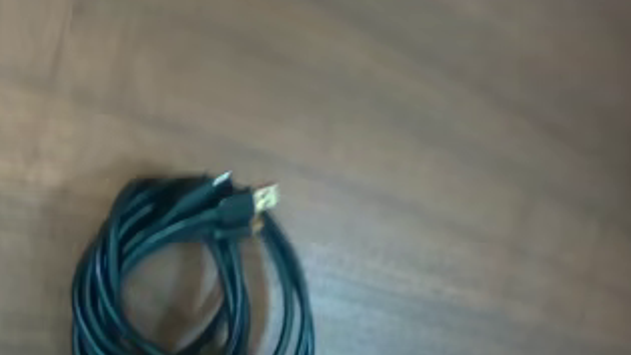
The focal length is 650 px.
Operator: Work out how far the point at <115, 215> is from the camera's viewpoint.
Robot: About 11.5 in.
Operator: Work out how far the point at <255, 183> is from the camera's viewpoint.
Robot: About 14.6 in.
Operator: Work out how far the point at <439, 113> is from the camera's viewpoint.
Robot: About 18.6 in.
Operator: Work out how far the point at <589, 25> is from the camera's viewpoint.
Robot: About 23.5 in.
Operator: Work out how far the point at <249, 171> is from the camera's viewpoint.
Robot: About 14.5 in.
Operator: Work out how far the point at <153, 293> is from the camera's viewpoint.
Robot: About 12.9 in.
